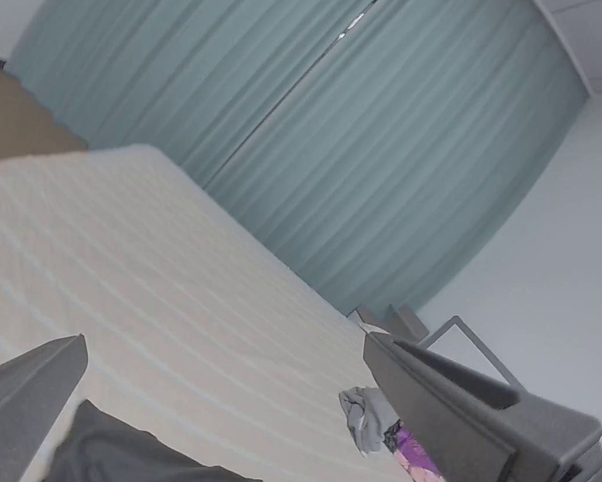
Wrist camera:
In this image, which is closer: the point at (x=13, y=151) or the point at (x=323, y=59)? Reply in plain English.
The point at (x=13, y=151), I think.
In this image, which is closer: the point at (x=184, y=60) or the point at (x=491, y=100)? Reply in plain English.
The point at (x=184, y=60), I think.
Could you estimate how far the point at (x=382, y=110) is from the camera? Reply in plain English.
The camera is 5.5 ft from the point at (x=382, y=110).
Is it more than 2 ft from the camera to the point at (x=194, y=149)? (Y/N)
Y
